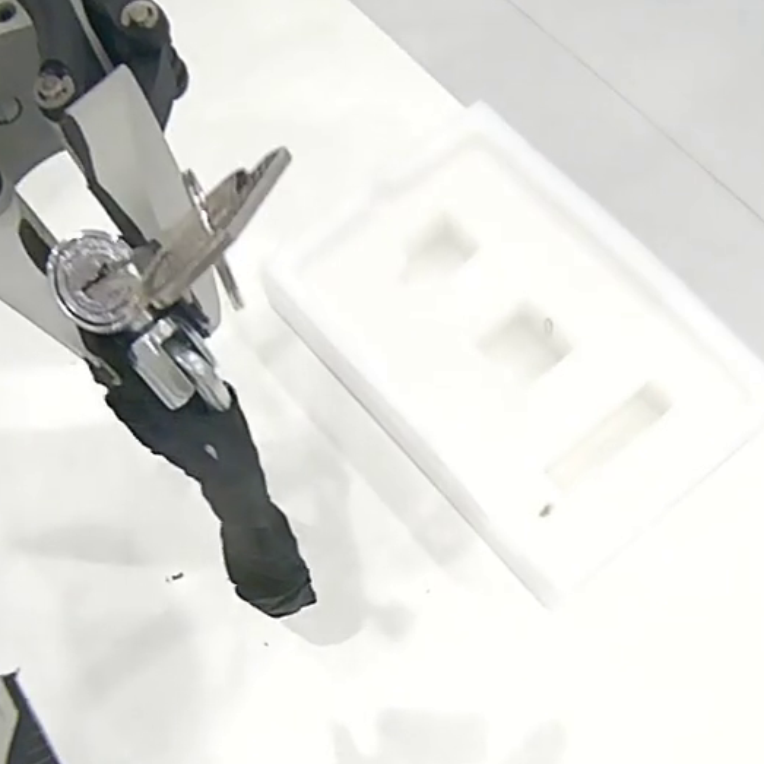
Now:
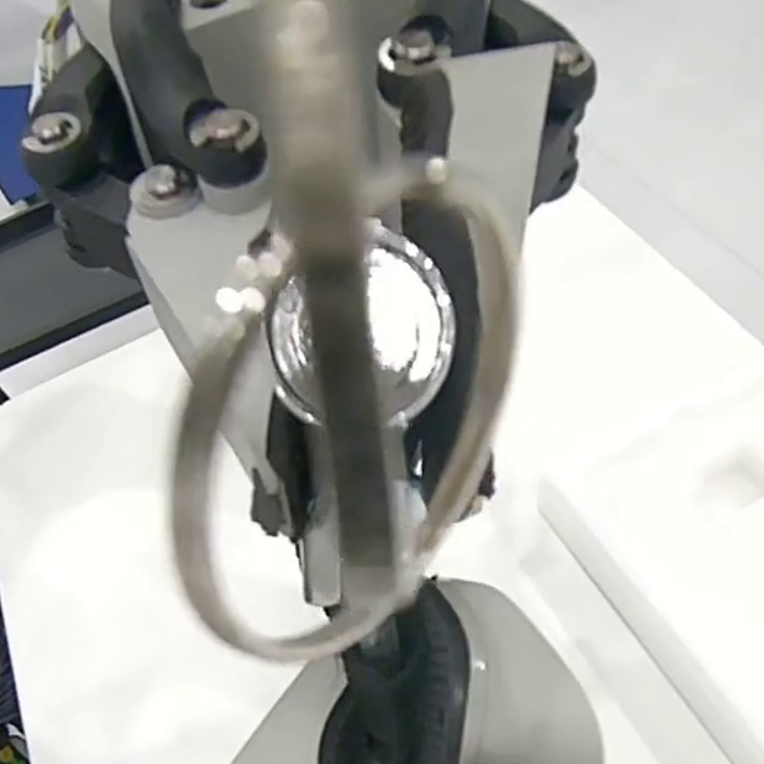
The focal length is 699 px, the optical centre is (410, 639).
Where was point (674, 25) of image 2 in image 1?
out of view
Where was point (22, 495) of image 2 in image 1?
out of view
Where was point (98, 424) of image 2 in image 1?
out of view
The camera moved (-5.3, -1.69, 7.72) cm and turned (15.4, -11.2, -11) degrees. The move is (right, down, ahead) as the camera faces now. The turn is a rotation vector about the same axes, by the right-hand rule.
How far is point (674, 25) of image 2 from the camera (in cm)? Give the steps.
In image 1: out of view, so can't triangulate
Depth ≈ 194.3 cm
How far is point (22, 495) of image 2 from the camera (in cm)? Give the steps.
In image 1: out of view, so can't triangulate
Depth ≈ 56.5 cm
